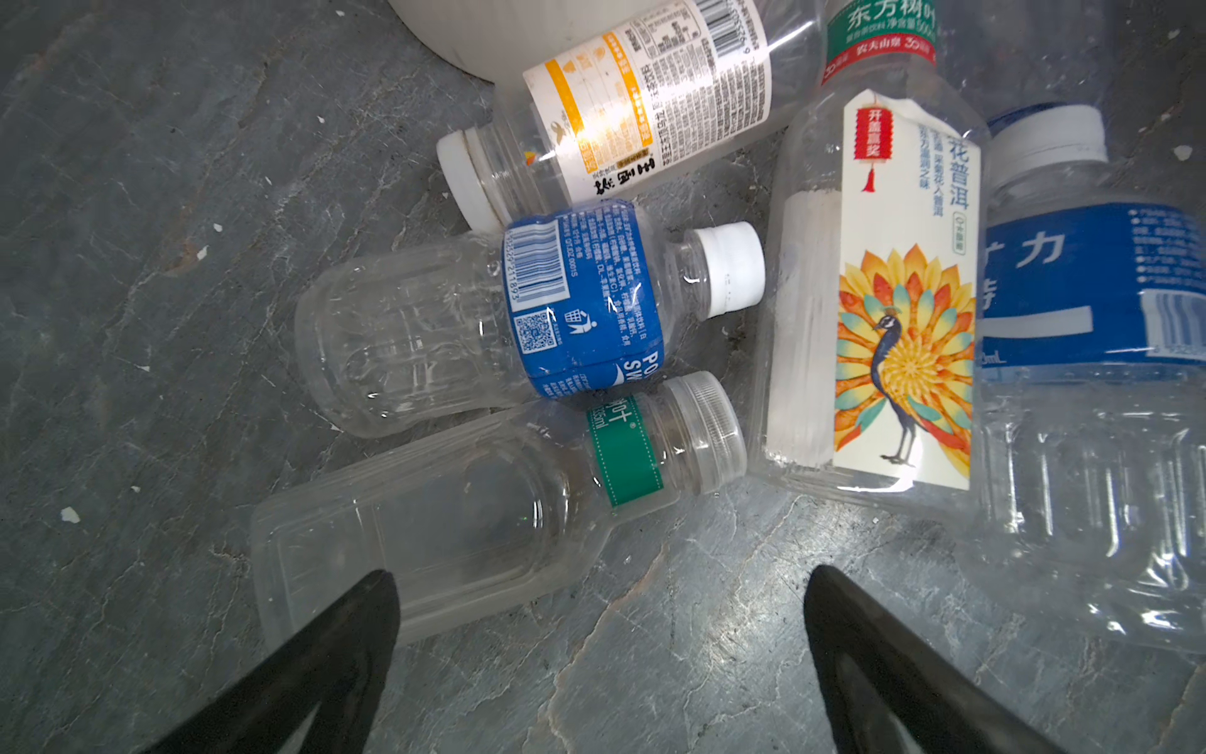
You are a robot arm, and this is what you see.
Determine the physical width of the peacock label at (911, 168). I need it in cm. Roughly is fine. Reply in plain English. I'd estimate 4 cm.
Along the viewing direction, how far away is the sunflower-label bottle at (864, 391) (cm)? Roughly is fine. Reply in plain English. Somewhere near 12 cm.
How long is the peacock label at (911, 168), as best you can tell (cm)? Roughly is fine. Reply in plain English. Maybe 11 cm.
